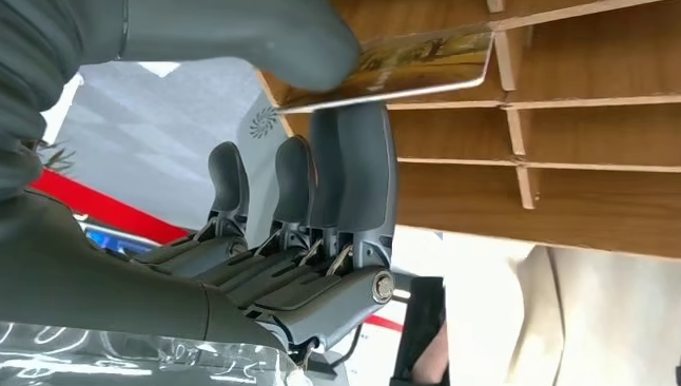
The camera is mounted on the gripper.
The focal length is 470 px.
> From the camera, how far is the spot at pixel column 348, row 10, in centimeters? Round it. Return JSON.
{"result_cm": 18}
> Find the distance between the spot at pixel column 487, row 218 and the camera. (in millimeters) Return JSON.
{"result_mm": 203}
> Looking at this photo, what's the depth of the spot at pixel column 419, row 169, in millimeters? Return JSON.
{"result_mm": 233}
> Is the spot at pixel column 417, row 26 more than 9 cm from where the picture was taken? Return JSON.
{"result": true}
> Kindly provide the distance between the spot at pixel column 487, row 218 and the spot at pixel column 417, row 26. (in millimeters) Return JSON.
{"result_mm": 89}
